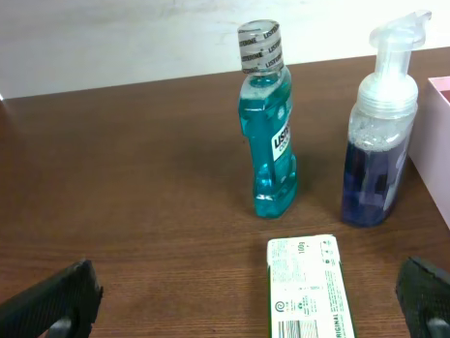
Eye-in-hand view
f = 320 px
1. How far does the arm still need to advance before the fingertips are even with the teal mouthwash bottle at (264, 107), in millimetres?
161 millimetres
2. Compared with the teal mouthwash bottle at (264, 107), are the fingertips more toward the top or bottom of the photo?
bottom
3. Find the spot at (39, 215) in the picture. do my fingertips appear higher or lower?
lower
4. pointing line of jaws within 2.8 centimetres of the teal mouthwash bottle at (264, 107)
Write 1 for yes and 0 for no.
1
